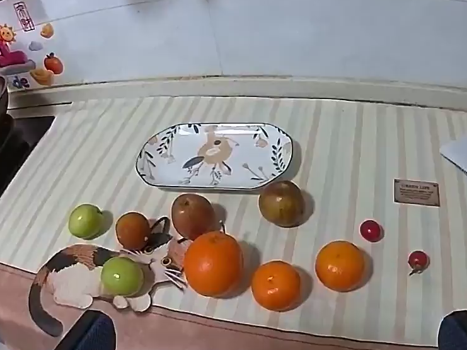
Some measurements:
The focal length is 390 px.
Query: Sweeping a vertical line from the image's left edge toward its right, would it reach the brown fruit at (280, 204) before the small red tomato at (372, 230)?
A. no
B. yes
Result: B
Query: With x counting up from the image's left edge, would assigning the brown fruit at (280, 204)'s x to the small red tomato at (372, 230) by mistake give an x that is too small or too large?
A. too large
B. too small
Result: B
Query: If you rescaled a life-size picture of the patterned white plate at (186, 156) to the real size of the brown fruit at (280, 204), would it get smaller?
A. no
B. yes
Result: B
